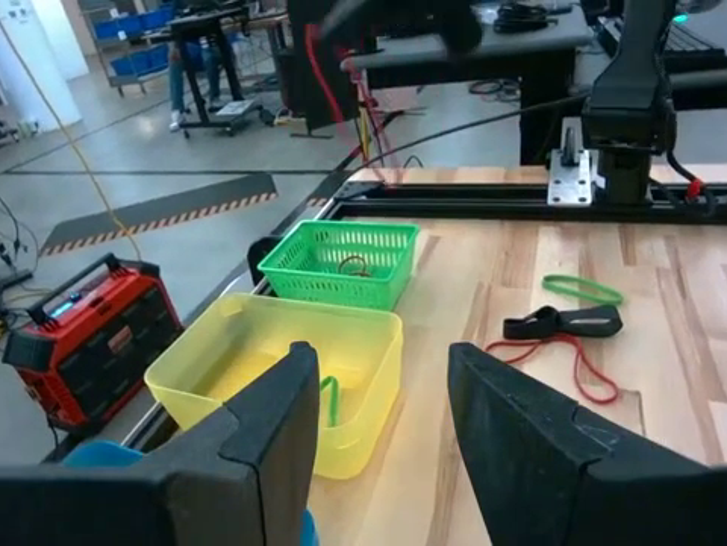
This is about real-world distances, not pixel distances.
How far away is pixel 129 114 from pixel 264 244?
5481 millimetres

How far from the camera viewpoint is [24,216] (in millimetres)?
3363

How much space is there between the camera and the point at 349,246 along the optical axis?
590 millimetres

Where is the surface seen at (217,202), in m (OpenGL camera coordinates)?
(-0.926, 0.445, -3.066)

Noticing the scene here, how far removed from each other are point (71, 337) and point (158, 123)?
4.140m

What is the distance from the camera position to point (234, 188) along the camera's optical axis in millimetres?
3228

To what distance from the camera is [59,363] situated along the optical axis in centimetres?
137.6

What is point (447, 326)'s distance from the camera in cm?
48.4

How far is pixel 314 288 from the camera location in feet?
1.662

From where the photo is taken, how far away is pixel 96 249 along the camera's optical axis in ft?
9.002

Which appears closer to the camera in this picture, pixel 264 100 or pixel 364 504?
pixel 364 504

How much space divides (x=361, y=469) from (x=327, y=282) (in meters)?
0.196

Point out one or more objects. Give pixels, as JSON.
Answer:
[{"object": "yellow basket", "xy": [364, 369]}]

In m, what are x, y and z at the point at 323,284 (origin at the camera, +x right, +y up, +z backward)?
(-0.041, -0.012, -0.498)

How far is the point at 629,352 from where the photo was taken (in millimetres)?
423

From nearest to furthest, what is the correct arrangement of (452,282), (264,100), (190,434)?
(190,434), (452,282), (264,100)

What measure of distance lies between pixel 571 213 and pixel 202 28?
161.49 inches

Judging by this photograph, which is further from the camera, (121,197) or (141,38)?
(141,38)
